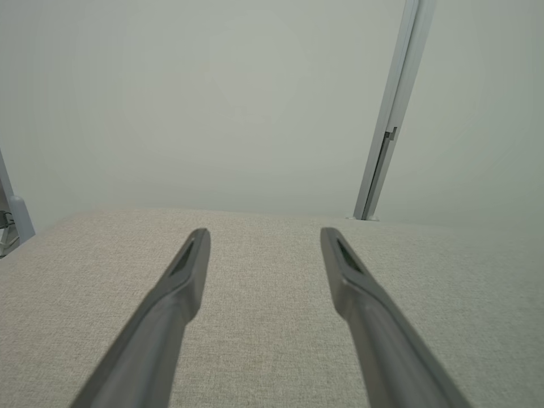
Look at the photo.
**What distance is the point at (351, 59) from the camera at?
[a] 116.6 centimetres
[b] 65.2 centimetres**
[b] 65.2 centimetres

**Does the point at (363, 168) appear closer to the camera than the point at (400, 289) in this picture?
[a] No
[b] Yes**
[a] No

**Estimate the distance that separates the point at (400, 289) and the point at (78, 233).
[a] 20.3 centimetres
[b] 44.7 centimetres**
[b] 44.7 centimetres

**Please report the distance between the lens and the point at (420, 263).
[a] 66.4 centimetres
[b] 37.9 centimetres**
[b] 37.9 centimetres

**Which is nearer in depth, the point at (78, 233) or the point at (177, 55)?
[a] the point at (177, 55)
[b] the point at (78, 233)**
[b] the point at (78, 233)

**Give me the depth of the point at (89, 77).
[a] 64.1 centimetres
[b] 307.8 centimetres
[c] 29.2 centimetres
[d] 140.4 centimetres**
[a] 64.1 centimetres

